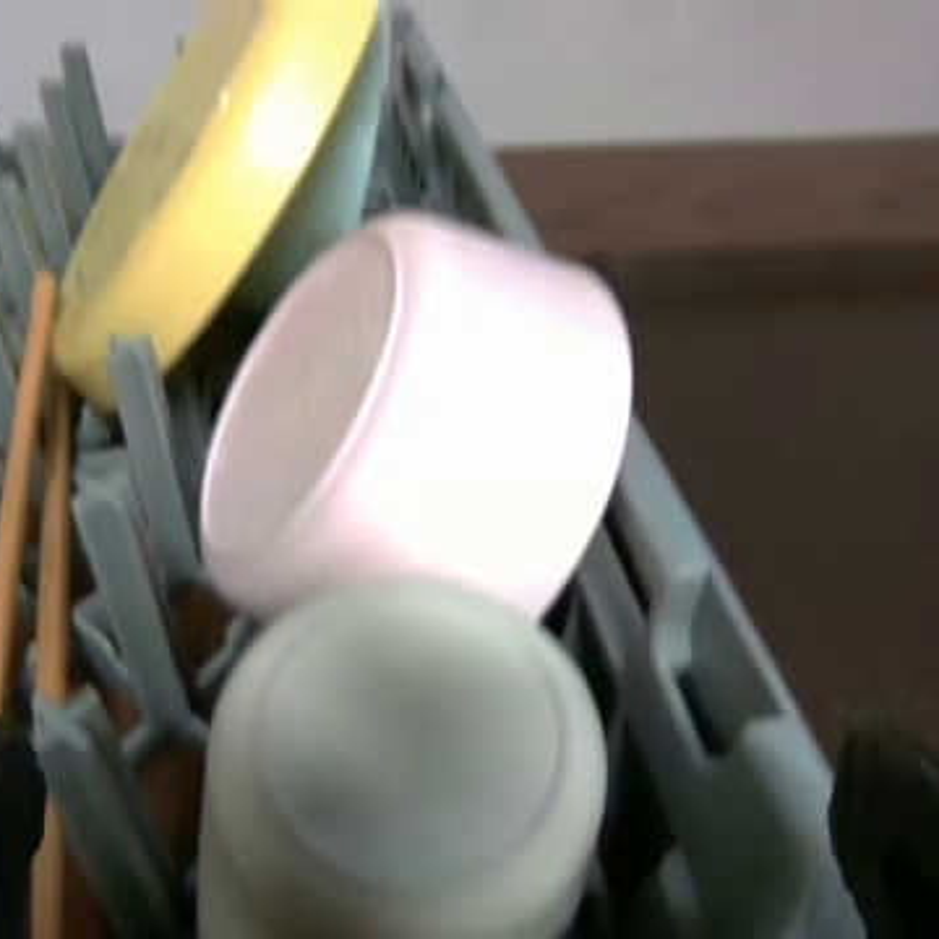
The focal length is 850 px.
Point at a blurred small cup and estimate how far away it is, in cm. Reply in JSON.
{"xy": [395, 757], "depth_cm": 11.7}
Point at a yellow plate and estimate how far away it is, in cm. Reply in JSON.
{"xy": [215, 181], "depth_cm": 21.0}
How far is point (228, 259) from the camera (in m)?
0.22
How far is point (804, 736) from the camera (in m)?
0.12
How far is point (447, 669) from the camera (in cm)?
12.6
